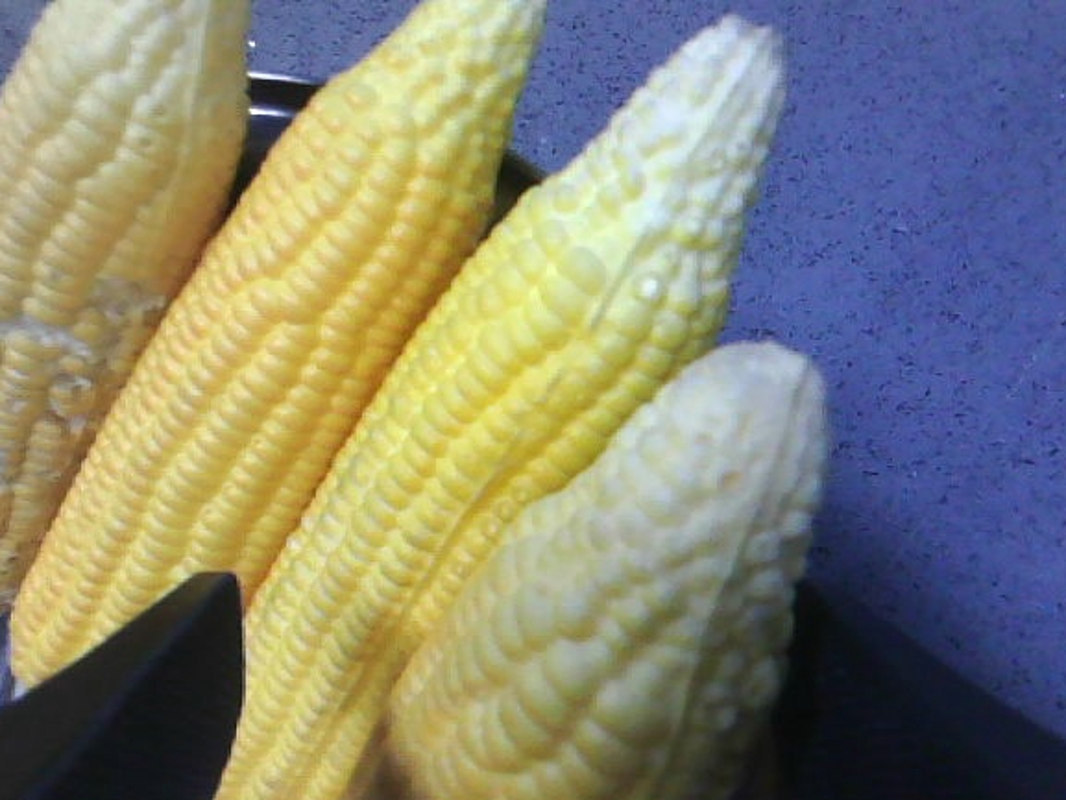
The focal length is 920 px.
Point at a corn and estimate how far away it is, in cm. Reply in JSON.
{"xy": [593, 294], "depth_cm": 12.7}
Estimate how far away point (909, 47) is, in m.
0.356
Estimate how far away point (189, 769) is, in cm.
9.2
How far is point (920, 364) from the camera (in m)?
0.304
